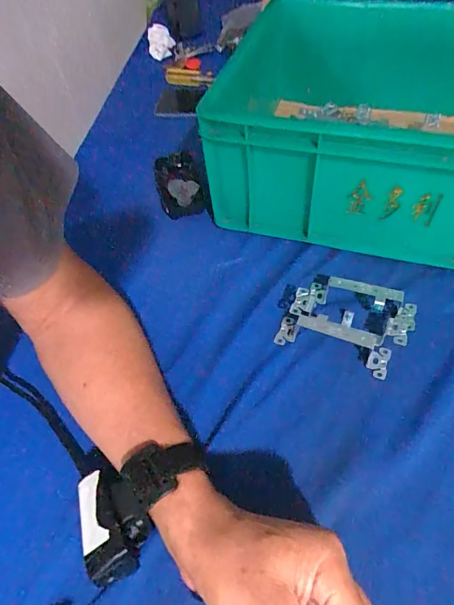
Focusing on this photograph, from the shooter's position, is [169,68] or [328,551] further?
[169,68]

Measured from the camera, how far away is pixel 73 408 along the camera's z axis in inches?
13.35

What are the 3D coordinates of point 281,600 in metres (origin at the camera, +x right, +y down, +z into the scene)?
(0.028, 0.156, 0.215)

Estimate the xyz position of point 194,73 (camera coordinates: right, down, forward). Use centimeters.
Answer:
(-5.4, -38.4, 68.9)

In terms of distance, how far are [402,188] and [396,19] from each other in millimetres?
256

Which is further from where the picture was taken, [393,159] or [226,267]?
[226,267]

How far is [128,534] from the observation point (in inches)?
10.89

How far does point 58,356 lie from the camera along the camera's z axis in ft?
1.129

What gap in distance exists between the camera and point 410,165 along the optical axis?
0.357m

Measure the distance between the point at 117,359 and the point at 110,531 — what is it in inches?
4.77

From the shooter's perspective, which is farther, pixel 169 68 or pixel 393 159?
pixel 169 68

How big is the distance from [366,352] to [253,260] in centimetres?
16.3

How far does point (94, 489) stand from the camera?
0.298 m

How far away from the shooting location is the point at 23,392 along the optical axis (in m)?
0.364

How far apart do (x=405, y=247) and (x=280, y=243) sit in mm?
135

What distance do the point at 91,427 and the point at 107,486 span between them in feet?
0.163

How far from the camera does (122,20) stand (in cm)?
106.3

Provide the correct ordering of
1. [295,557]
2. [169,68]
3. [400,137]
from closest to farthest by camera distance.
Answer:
[295,557], [400,137], [169,68]

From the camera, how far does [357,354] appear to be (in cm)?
38.6

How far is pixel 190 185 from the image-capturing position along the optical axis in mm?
513

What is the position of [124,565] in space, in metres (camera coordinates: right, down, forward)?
(-0.068, 0.175, 0.272)

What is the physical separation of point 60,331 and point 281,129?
0.853 feet

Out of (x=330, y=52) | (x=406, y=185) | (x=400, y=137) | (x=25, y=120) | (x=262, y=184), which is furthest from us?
(x=330, y=52)
